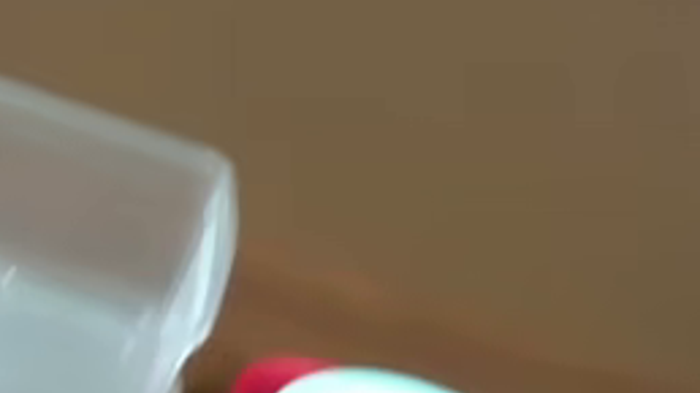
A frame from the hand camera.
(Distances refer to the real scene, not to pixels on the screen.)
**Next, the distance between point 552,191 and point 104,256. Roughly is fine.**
Around 32 cm

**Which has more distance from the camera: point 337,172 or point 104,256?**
Point 337,172

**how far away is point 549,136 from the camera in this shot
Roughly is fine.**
Around 62 cm

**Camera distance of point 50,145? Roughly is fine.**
Around 43 cm

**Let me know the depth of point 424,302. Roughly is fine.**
Around 64 cm

